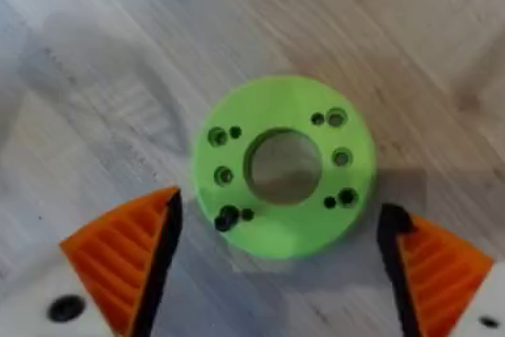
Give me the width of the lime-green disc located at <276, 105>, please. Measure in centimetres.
about 8.3 centimetres
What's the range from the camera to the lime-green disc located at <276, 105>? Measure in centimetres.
about 22.6 centimetres
